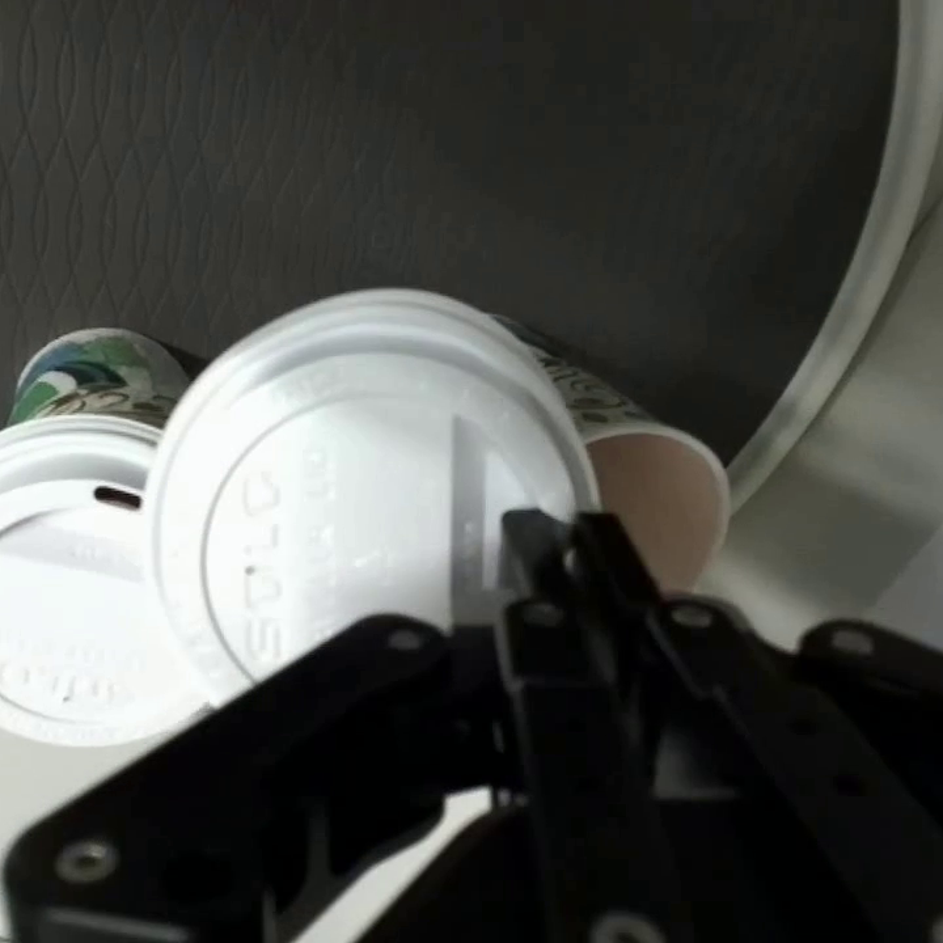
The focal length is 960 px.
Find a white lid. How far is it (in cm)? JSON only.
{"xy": [368, 430], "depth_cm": 17.4}
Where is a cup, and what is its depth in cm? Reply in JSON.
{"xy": [659, 473], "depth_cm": 28.5}
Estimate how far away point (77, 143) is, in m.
0.292
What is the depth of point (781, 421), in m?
0.436
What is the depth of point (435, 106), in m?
0.318
